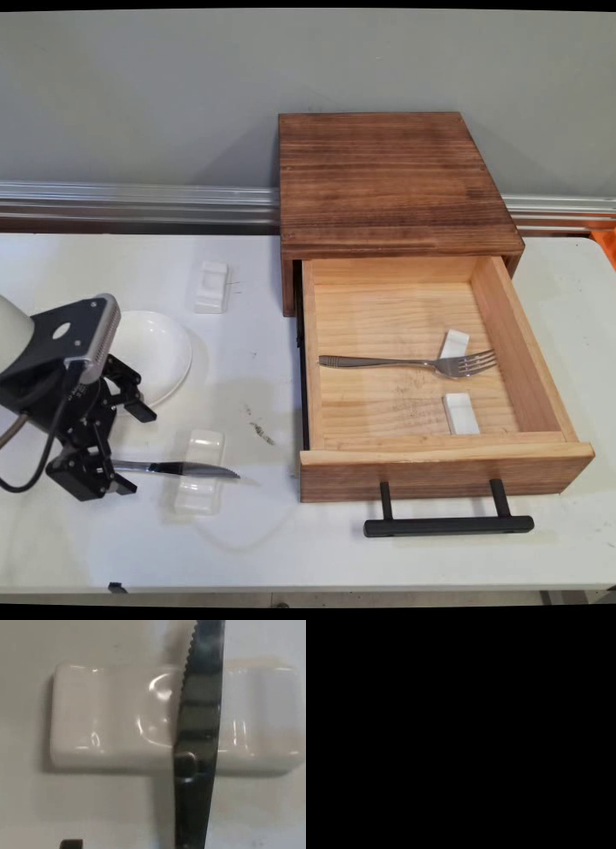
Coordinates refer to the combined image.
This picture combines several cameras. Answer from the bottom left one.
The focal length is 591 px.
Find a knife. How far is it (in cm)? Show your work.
Location: (195, 722)
Edge pixels: (173, 760), (216, 763)
Span in pixels = sqrt((216 - 173)^2 + (763 - 760)^2) = 43 px
Physical span ≈ 1.6 cm
Distance = focal length * physical span / span in pixels = 591 * 1.6 / 43 = 22.0 cm
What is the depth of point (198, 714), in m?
0.22
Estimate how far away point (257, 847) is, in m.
0.23
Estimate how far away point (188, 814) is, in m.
0.23
